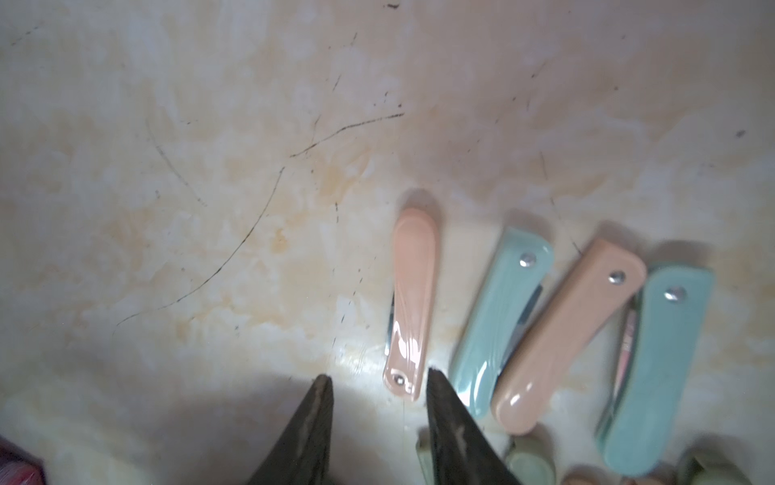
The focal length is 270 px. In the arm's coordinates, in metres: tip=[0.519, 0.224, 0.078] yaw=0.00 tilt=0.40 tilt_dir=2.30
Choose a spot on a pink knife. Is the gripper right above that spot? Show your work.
Pink knife: pixel (412, 294)
Where the gripper would land: (409, 321)
Gap right in the picture: about 0.002 m
Gap up in the picture: about 0.015 m
Picture right, in the arm's axes = (cos(yaw), sin(yaw)) = (cos(0.00), sin(0.00)) = (1.000, 0.000)
Picture up, in the arm's axes = (-sin(yaw), cos(yaw)) = (0.000, 1.000)
Move = gap right * picture right + gap up * picture up = 0.002 * (1.000, 0.000) + 0.015 * (0.000, 1.000) = (0.002, 0.015) m
New position = tip + move = (0.519, 0.224) + (0.002, 0.015) = (0.521, 0.239) m
Distance to move = sqrt(0.002^2 + 0.015^2) = 0.015 m
Lined up (within 0.02 m)? 0.015 < 0.02, so yes
